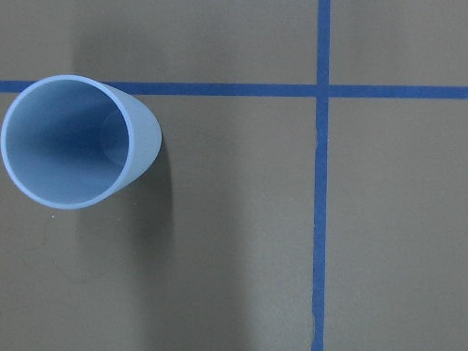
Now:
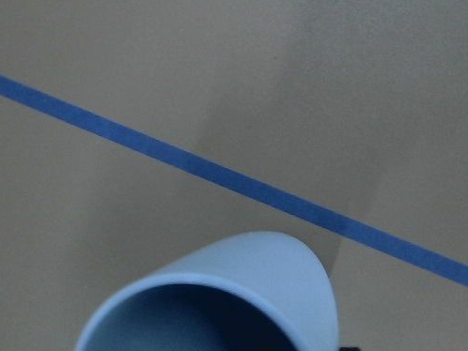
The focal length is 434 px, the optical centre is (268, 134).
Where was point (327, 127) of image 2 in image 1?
[126, 34]
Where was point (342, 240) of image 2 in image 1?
[162, 98]
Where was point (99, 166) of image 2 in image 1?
[3, 110]
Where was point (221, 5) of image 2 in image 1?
out of view
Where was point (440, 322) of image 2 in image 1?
[237, 124]
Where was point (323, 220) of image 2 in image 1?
[146, 90]
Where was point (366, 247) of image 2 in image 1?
[177, 96]
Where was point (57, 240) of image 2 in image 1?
out of view
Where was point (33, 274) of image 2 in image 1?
out of view
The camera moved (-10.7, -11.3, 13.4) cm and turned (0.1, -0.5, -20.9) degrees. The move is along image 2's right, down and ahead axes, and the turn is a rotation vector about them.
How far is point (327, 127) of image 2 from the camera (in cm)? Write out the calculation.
Match in image 1: (126, 34)
Lens distortion: small
Corrected for the turn = (126, 34) rotated by (-0.1, 0.5, 20.9) degrees = (175, -8)
Parallax in x = 175 - 327 = -152 px
Pixels from centre = 175 - 268 = -93 px
Depth = (focal length * move right - pixels from centre * move ahead) / parallax = (434 * (-10.7) - (-93) * 13.4) / (-152) = (-4643.8 - (-1246.2)) / (-152) = -3397.6 / (-152) = 22.4 cm
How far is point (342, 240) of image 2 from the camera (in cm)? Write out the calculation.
Match in image 1: (162, 98)
Lens distortion: small
Corrected for the turn = (162, 98) rotated by (-0.1, 0.5, 20.9) degrees = (186, 64)
Parallax in y = 64 - 240 = -176 px
Pixels from centre = 64 - 134 = -70 px
Depth = (focal length * move down - pixels from centre * move ahead) / parallax = (434 * (-11.3) - (-70) * 13.4) / (-176) = (-4904.2 - (-938)) / (-176) = -3966.2 / (-176) = 22.5 cm
